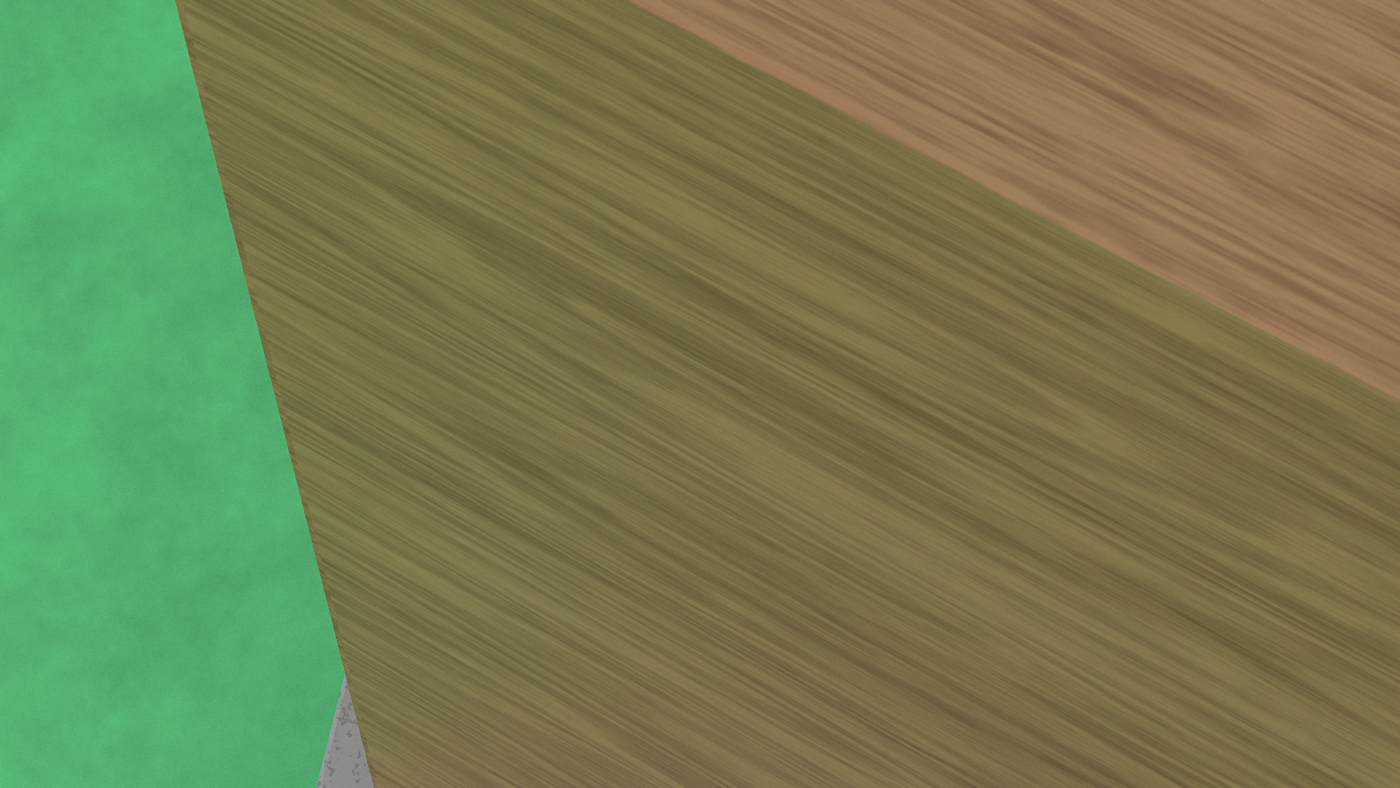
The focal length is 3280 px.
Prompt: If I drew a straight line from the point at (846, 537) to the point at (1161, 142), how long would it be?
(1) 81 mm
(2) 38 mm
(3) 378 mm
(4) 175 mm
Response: 4

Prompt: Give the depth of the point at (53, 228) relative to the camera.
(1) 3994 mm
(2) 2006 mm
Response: 2

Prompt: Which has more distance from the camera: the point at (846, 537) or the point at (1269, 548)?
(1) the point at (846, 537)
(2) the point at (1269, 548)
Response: 1

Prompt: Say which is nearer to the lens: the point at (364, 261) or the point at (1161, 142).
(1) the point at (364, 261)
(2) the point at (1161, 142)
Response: 2

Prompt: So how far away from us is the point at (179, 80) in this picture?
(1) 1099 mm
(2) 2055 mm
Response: 2

